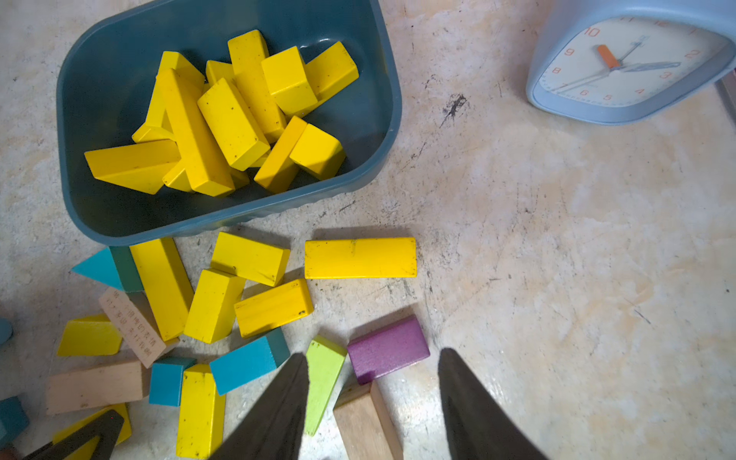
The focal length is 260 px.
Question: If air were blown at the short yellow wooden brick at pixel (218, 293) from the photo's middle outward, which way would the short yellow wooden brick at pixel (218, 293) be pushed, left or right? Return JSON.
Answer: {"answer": "left"}

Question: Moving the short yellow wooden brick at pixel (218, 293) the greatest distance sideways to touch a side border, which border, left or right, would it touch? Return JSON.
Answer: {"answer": "right"}

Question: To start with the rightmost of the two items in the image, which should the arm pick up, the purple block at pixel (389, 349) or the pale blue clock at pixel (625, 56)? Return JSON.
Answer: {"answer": "the pale blue clock"}

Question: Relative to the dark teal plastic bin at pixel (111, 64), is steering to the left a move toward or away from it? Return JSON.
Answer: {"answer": "toward"}

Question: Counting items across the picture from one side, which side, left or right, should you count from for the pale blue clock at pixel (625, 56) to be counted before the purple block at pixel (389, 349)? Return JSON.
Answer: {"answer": "right"}

